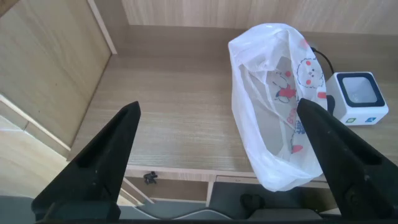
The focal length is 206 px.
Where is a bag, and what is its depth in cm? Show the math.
Location: (280, 112)
Edges: (274, 24), (284, 190)
Size in the image = √((284 - 274)² + (190 - 24)²) = 166 px
Real size ≈ 34.4 cm
Depth = focal length × real size / size in the image = 206 × 34.4 / 166 = 42.7 cm
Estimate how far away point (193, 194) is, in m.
0.917
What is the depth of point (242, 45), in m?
0.460
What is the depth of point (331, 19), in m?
0.579
